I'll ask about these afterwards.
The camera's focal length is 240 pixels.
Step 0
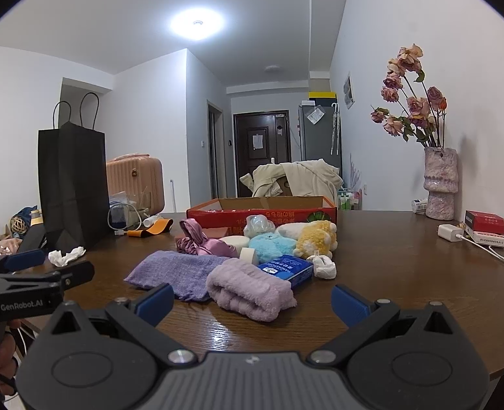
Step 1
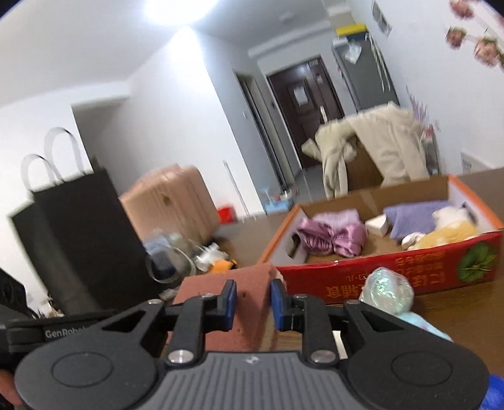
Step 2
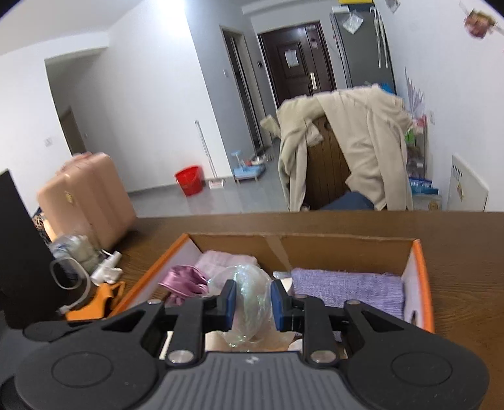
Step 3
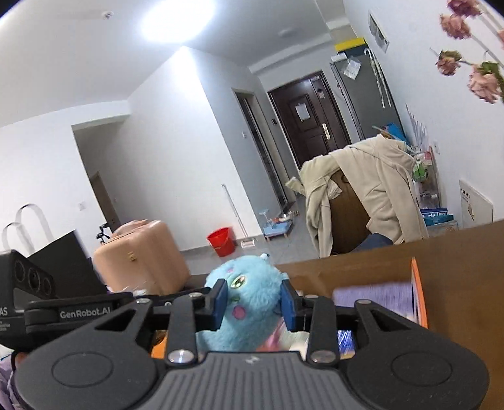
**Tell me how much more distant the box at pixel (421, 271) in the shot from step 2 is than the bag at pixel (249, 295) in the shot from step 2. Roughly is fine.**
54 mm

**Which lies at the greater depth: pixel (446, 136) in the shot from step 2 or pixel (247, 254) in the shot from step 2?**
pixel (446, 136) in the shot from step 2

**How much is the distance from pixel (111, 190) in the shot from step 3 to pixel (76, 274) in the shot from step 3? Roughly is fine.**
4142 mm

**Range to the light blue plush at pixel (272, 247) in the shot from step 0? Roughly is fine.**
377 mm

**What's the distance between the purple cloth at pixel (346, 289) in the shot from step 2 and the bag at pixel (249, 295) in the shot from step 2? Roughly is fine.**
150 mm

